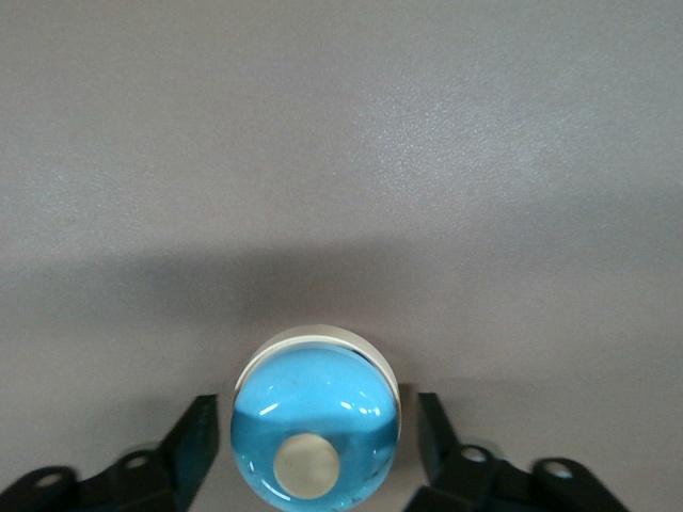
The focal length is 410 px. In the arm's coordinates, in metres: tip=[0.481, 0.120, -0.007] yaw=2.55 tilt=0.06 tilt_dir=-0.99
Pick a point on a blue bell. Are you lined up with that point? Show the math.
Blue bell: at (316, 421)
Going straight down, the gripper lands at: (316, 407)
Error right in the image ≈ 0.005 m
Error up in the image ≈ 0.016 m, after correcting for the viewing angle (in raw pixels, the point is below the landing spot)
Image right, in the arm's axes = (cos(yaw), sin(yaw)) = (cos(2.55), sin(2.55)) = (-0.830, 0.558)
Image up, in the arm's axes = (-sin(yaw), cos(yaw)) = (-0.558, -0.830)
Move = error right × image right + error up × image up = 0.005 × (-0.830, 0.558) + 0.016 × (-0.558, -0.830) = (-0.013, -0.010) m
Target = tip + move = (0.481, 0.120) + (-0.013, -0.010) = (0.468, 0.110) m
Distance to move = √((-0.013)² + (-0.010)²) = 0.016 m
Lined up (within 0.02 m)? 0.016 < 0.02, so yes
